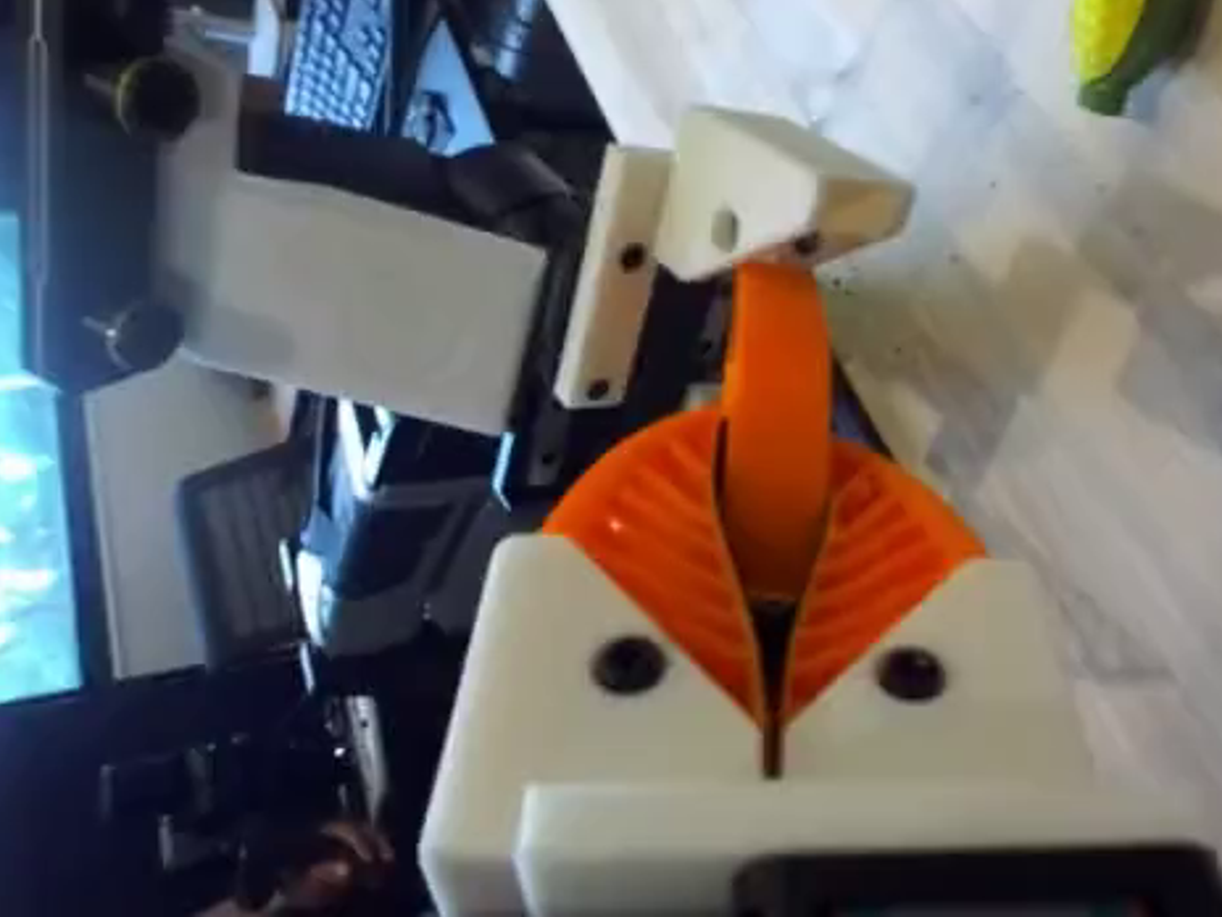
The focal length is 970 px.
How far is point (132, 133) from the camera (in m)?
0.229
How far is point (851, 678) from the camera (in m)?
0.137
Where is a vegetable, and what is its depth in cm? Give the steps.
Pixel: (1131, 30)
Endpoints: (1073, 42), (1189, 42)
Size in pixels = 1189 - 1073 = 116 px
Real size ~ 3.8 cm
Distance from the camera = focal length * real size / size in pixels = 970 * 3.8 / 116 = 31.8 cm
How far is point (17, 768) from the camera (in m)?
1.527
